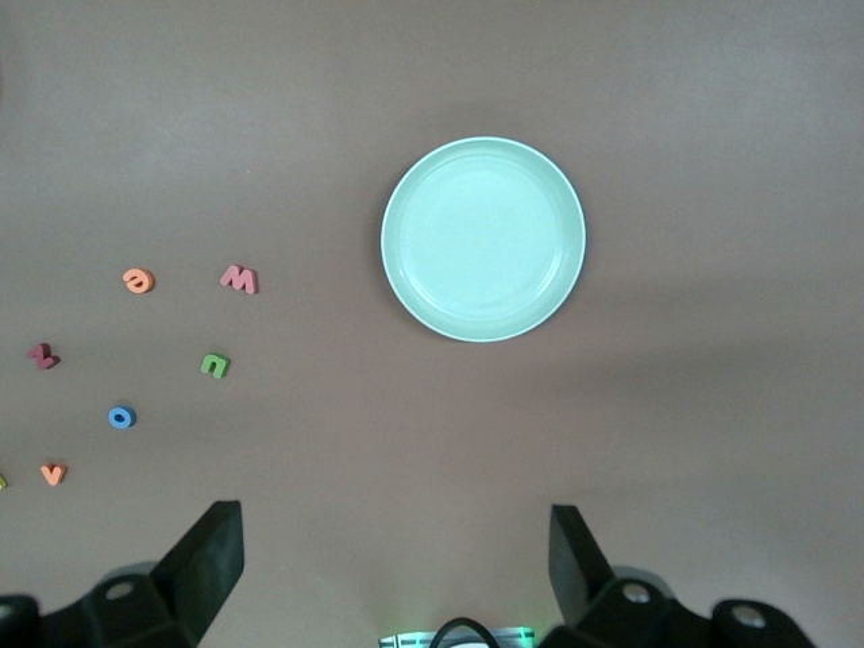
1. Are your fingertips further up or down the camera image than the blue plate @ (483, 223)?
down
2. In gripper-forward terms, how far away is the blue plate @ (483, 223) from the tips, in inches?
15in
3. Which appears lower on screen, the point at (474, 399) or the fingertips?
the fingertips
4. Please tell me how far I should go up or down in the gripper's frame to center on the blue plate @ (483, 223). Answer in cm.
12cm up
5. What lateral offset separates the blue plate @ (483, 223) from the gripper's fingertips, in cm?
6cm right
